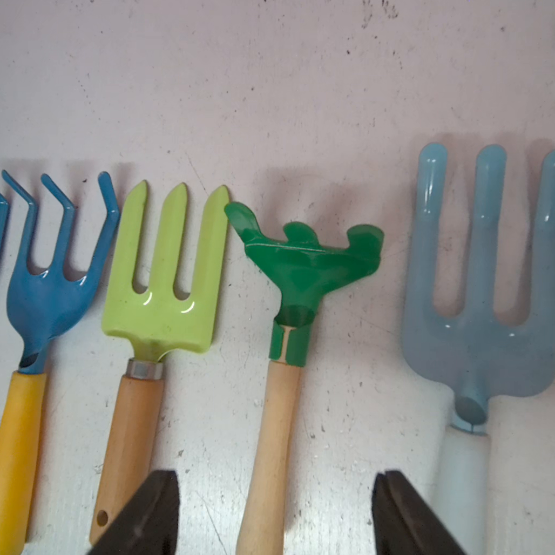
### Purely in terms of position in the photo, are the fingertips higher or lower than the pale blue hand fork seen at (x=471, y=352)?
lower

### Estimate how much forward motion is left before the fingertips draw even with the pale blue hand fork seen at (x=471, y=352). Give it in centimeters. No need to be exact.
7

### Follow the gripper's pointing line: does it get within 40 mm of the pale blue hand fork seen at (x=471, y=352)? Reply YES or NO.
NO

